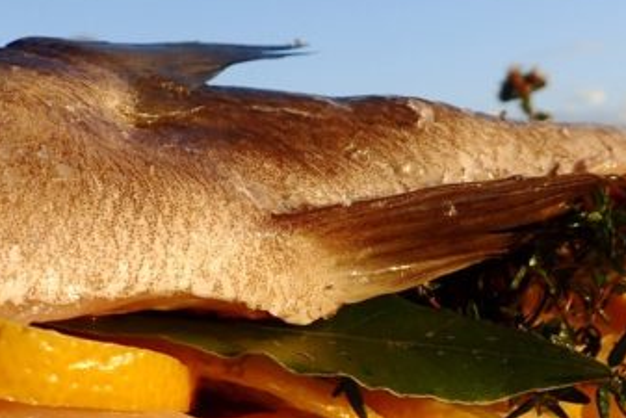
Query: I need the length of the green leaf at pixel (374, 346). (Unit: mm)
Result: around 85 mm
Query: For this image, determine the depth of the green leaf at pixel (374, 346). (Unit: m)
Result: around 0.223 m
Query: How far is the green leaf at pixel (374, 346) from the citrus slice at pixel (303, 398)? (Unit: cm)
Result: around 1.3 cm
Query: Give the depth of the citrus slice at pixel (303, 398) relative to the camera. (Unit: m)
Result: around 0.222 m
